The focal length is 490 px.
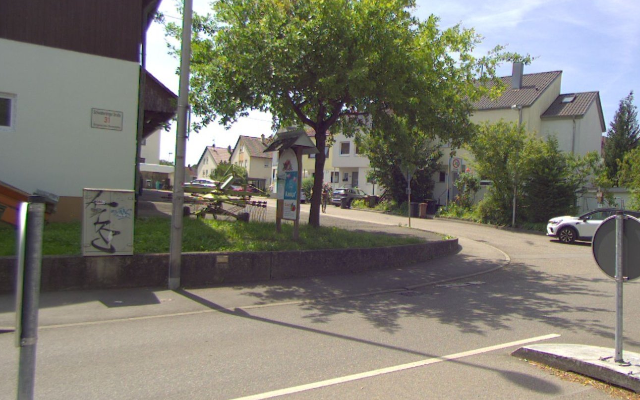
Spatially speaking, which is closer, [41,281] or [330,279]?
[41,281]

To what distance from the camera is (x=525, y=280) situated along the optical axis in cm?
1006

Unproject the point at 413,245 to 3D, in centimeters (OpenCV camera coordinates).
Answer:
(242, 112, 1239)

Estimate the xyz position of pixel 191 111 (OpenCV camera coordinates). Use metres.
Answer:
(-2.55, -1.70, 10.11)

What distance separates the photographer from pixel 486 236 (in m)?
19.0

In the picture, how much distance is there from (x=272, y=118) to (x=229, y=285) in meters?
7.08

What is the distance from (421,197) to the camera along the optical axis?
3615 centimetres

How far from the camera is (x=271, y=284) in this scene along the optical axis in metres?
8.83

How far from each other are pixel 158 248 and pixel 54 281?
5.31 feet

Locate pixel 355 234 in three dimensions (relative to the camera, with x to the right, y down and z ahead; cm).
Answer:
(92, 85, 1230)

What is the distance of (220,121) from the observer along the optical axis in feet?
31.0

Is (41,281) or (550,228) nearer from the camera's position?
(41,281)

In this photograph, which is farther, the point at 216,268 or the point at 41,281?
the point at 216,268

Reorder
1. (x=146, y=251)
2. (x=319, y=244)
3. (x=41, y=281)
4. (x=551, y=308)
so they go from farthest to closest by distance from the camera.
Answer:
(x=319, y=244) → (x=146, y=251) → (x=41, y=281) → (x=551, y=308)

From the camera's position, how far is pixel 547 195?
23253mm

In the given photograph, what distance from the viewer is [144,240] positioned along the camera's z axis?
29.3 feet

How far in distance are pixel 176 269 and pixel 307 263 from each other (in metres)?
2.54

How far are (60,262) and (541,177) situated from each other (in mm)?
21716

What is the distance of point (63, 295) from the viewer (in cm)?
752

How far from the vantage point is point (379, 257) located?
1122 cm

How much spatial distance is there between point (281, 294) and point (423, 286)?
113 inches

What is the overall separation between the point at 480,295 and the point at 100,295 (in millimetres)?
6131

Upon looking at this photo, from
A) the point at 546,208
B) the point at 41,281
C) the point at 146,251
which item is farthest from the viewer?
the point at 546,208
